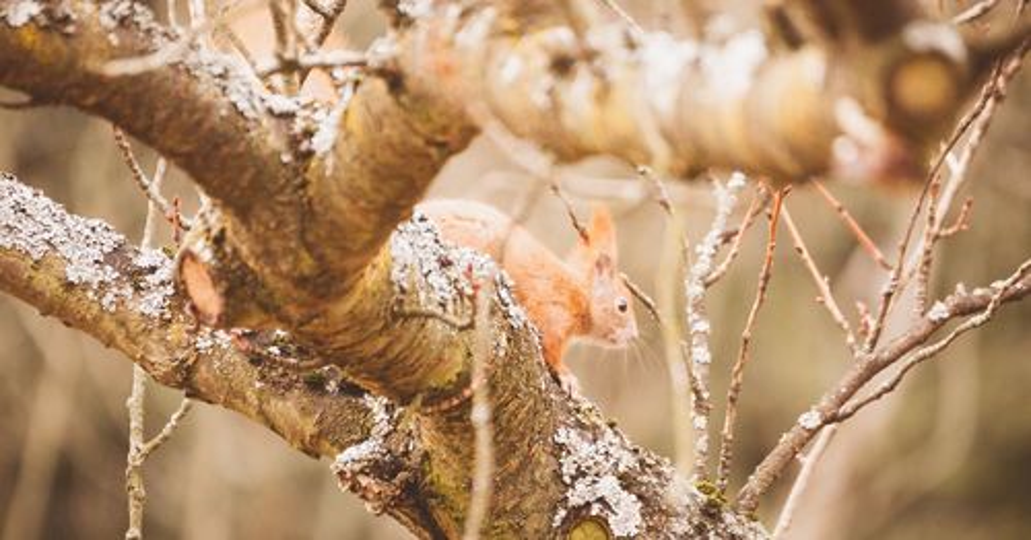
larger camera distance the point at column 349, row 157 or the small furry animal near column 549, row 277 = the small furry animal near column 549, row 277
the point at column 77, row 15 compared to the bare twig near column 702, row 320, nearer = the point at column 77, row 15
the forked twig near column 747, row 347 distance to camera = 1.062 m
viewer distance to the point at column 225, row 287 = 0.845 m
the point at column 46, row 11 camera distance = 0.785 m
